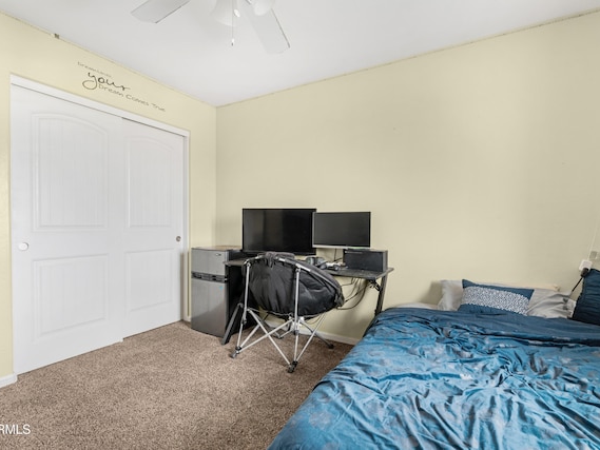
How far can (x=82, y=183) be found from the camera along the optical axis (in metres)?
2.58

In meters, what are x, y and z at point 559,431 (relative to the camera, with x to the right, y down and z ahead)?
(0.75, 0.60, 0.87)

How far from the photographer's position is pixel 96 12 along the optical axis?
2.10 m

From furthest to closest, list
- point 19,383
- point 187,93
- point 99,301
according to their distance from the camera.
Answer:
point 187,93
point 99,301
point 19,383

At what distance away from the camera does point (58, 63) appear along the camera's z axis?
2375 millimetres

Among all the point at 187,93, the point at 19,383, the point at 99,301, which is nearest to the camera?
the point at 19,383

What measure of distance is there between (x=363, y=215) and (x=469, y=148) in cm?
101

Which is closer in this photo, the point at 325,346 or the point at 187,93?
the point at 325,346

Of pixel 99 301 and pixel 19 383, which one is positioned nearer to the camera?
pixel 19 383

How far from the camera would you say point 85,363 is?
2398 millimetres

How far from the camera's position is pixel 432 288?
2600 millimetres

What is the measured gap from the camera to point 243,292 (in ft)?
10.6

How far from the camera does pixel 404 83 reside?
107 inches

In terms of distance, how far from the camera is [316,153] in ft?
10.3

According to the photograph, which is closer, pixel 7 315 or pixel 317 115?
pixel 7 315

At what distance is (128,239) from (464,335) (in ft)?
9.83

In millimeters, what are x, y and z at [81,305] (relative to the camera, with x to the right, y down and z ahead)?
(-1954, 717, 2590)

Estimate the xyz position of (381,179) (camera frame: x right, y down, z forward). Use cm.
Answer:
(77, -43, 283)

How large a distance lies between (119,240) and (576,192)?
3833 mm

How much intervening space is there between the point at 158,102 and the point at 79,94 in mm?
787

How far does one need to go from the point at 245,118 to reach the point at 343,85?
126 cm

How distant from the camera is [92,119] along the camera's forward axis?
263 cm

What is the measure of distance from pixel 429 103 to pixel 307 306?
203 cm
